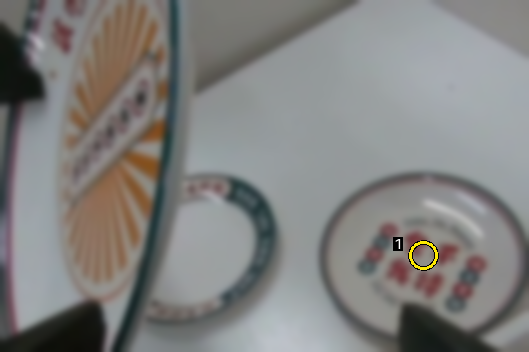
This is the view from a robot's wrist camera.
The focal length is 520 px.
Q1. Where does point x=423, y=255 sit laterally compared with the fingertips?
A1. right by 16.2 cm

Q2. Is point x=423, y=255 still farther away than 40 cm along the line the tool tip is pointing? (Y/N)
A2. N

